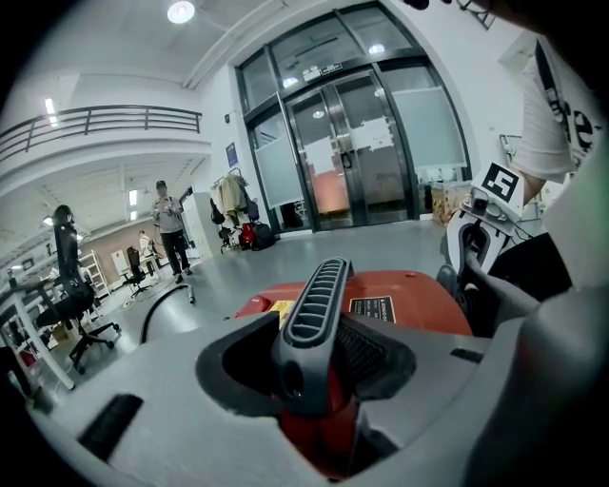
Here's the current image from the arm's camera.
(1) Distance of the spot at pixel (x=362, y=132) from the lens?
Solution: It's roughly 1.692 m from the lens.
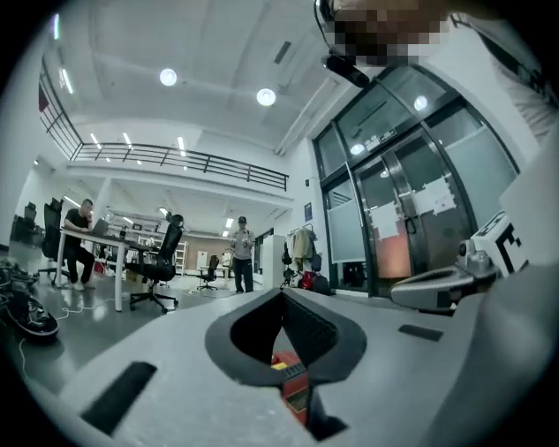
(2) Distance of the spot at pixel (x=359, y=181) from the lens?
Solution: It's roughly 2.389 m from the lens.
